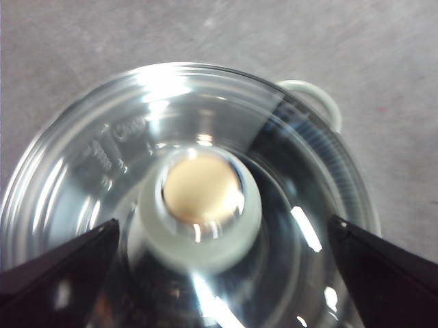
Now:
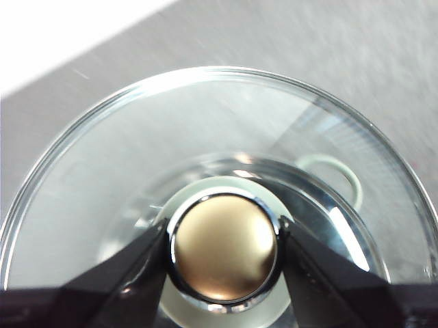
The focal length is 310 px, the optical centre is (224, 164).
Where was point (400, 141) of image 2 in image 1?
[369, 86]
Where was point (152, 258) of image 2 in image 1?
on the gripper
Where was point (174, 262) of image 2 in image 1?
moved
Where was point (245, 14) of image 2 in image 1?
out of view
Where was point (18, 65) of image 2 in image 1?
out of view
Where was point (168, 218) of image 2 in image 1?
moved
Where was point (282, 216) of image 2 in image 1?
moved
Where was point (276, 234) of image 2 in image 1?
moved
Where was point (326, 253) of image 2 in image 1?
on the gripper
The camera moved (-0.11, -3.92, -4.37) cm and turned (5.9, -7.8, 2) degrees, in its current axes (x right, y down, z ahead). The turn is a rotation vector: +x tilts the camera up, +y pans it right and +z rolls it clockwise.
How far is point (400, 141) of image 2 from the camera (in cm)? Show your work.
In image 1: (369, 86)
Lens distortion: small
Corrected for the turn = (369, 86) rotated by (-5.9, 7.8, -2) degrees = (418, 109)
Shift in y = 109 − 141 = -32 px
Pixels from centre = 109 − 164 = -55 px
Depth = (focal length × move down − pixels from centre × move ahead) ÷ shift = (310 × (-3.92) − (-55) × (-4.37)) ÷ (-32) = (-1215.2 − 240.35) ÷ (-32) = -1455.55 ÷ (-32) = 45.5 cm
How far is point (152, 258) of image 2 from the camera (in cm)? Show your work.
In image 1: it moves with the camera, so can't triangulate
Depth by eye ≈ 10.0 cm
